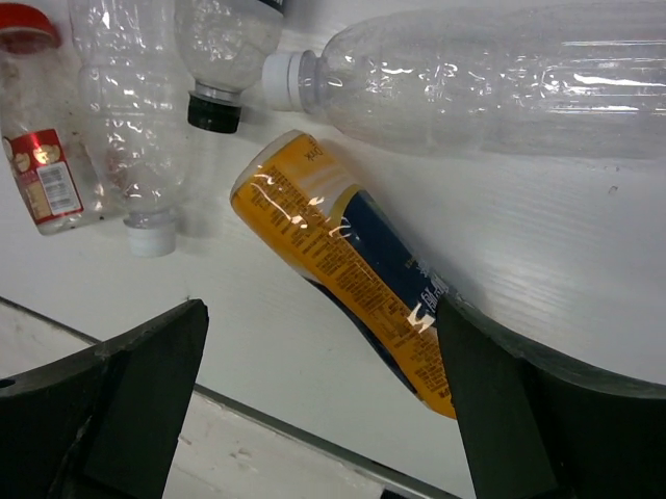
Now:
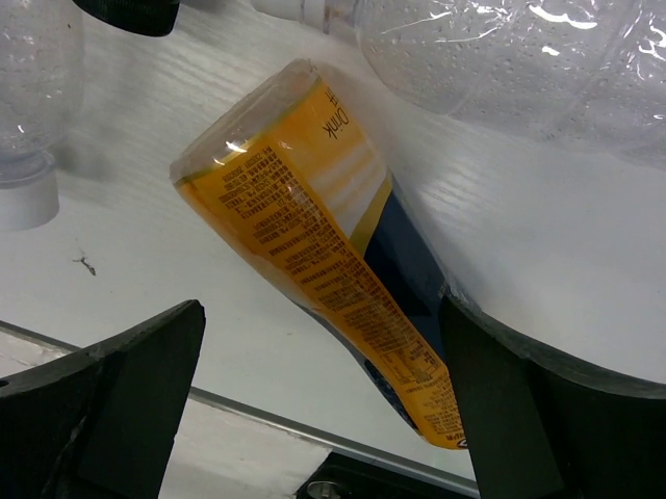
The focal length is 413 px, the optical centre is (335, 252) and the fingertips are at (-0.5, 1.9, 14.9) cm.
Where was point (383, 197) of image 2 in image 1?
[349, 194]
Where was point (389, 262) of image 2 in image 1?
[359, 236]
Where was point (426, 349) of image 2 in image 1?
[400, 305]
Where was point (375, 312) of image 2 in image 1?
[355, 273]
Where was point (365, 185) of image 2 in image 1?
[335, 186]
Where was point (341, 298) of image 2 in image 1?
[330, 263]
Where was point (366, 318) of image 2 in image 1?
[351, 279]
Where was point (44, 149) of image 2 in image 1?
[168, 206]
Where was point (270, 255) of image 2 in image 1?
[282, 234]
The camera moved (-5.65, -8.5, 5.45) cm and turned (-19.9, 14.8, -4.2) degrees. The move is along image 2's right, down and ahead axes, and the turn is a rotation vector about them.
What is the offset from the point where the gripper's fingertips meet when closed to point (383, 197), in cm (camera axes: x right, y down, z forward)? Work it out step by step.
Match in image 1: (349, 194)
Lens distortion: small
Corrected for the turn = (349, 194) rotated by (19.9, -14.8, 4.2) degrees = (246, 26)
Parallax in y = 26 - 197 = -171 px
Pixels from centre = 26 - 252 = -226 px
Depth = (focal length * move down - pixels from centre * move ahead) / parallax = (413 * (-8.5) - (-226) * 5.45) / (-171) = (-3510.5 - (-1231.7)) / (-171) = -2278.8 / (-171) = 13.3 cm
Right of the camera = (x - centre x) * depth / focal length = (383 - 335) * 13.3 / 413 = 1.5 cm
Down from the camera = (y - centre y) * depth / focal length = (197 - 252) * 13.3 / 413 = -1.8 cm
Offset = (right, down, depth) - fingertips = (1.5, -1.8, 13.3) - (-0.5, 1.9, 14.9) = (2.0, -3.7, -1.6) cm
Is that point where the fingertips would close? no
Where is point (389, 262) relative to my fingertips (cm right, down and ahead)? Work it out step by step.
Match in image 1: (359, 236)
Lens distortion: small
Corrected for the turn = (359, 236) rotated by (19.9, -14.8, 4.2) degrees = (255, 79)
Parallax in y = 79 - 262 = -183 px
Pixels from centre = 79 - 252 = -173 px
Depth = (focal length * move down - pixels from centre * move ahead) / parallax = (413 * (-8.5) - (-173) * 5.45) / (-183) = (-3510.5 - (-942.85)) / (-183) = -2567.65 / (-183) = 14.0 cm
Right of the camera = (x - centre x) * depth / focal length = (389 - 335) * 14.0 / 413 = 1.8 cm
Down from the camera = (y - centre y) * depth / focal length = (262 - 252) * 14.0 / 413 = 0.3 cm
Offset = (right, down, depth) - fingertips = (1.8, 0.3, 14.0) - (-0.5, 1.9, 14.9) = (2.3, -1.6, -0.9) cm
Is that point where the fingertips would close? maybe
